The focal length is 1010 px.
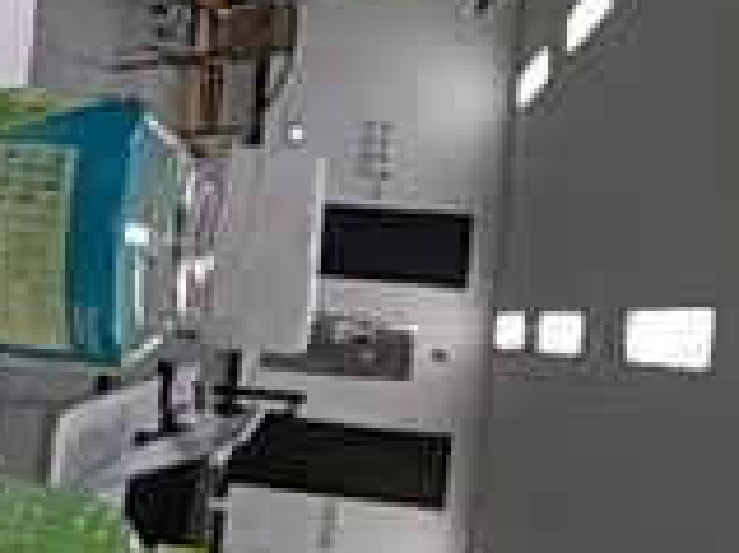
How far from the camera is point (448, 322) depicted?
29.150 ft

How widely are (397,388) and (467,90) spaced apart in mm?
2524

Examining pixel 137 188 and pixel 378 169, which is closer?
pixel 137 188

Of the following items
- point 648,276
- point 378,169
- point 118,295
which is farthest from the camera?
point 378,169

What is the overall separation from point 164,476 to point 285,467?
24.252ft

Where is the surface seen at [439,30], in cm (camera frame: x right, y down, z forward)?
(50.0, -192.3, 821.2)

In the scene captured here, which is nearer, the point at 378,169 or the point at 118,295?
the point at 118,295

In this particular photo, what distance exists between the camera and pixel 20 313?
176mm

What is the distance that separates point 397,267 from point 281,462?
6.488ft

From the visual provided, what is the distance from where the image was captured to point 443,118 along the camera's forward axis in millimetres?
8208

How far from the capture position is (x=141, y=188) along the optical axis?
0.601ft

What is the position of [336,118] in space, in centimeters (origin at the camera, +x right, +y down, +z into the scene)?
(-28.4, -125.1, 814.2)

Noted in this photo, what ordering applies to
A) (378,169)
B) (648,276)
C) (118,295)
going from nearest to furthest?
(118,295)
(648,276)
(378,169)

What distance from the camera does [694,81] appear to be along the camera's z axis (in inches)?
216.98

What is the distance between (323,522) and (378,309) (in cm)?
191.1

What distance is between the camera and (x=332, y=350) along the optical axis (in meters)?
8.854

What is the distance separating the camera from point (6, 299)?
17.5 cm

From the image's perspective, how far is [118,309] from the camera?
0.178m

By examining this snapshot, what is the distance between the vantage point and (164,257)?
7.47 inches

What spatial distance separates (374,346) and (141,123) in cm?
869.0

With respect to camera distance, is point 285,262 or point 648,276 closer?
point 285,262

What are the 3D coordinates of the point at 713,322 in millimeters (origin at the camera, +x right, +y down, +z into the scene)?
(1499, 214, 4963)

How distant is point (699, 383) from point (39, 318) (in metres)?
5.105
